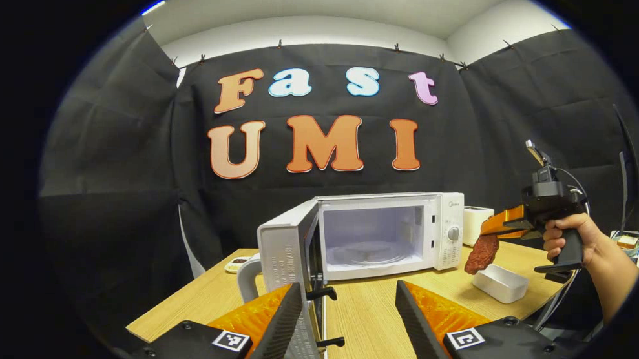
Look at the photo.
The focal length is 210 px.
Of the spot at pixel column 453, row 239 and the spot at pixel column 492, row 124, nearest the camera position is the spot at pixel column 453, row 239.
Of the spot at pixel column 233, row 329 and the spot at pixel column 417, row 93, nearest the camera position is the spot at pixel column 233, row 329.
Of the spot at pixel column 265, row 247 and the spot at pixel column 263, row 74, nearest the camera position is the spot at pixel column 265, row 247.
